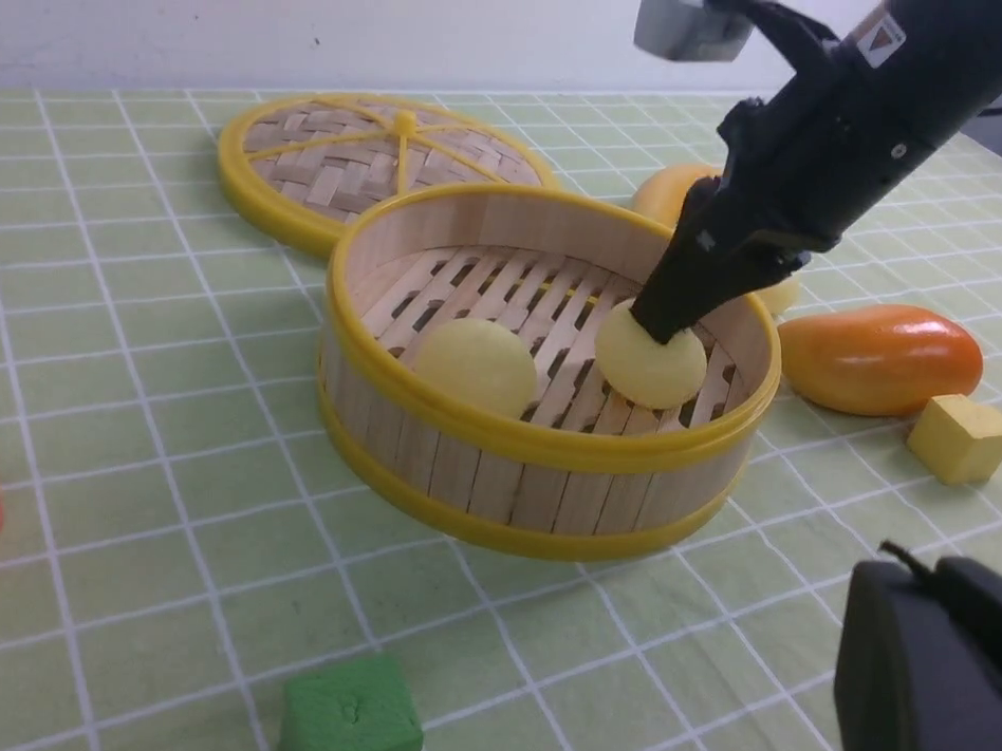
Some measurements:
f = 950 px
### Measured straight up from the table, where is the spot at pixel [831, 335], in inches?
1.8

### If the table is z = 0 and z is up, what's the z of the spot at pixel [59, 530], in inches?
0.0

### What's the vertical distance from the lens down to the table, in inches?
11.6

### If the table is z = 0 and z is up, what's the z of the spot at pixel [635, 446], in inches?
2.5

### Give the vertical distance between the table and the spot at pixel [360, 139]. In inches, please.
1.3

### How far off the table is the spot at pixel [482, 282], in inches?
1.1

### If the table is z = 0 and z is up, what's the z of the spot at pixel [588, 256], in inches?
1.5

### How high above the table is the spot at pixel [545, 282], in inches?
1.0

